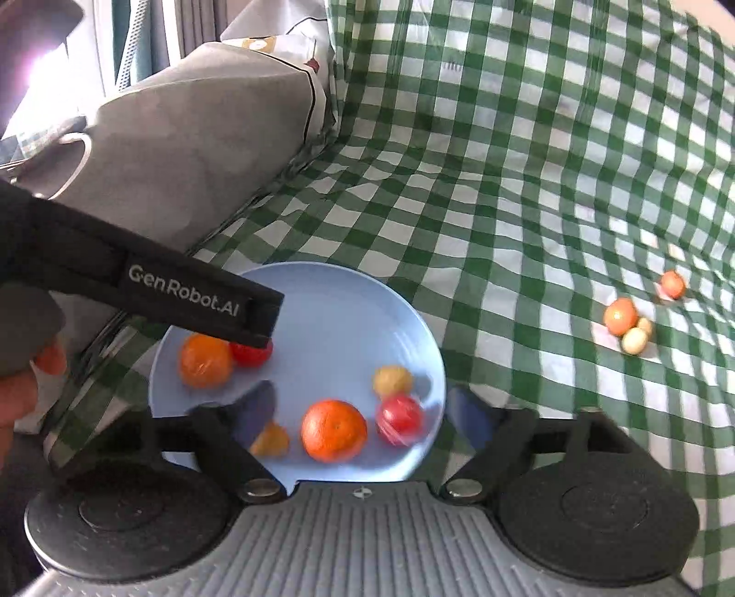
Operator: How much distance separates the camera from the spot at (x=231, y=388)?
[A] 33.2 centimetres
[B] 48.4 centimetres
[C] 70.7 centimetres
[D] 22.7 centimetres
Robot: D
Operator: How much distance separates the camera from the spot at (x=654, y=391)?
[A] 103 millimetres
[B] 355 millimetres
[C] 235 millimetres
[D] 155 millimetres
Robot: C
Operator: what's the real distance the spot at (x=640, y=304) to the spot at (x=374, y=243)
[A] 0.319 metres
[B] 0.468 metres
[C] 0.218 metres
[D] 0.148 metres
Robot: A
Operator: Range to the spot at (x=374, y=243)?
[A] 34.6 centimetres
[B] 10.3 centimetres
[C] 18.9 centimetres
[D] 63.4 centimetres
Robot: A
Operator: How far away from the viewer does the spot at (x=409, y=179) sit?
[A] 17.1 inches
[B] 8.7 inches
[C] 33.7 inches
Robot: A
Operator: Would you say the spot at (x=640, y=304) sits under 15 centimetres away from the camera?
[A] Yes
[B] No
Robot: B
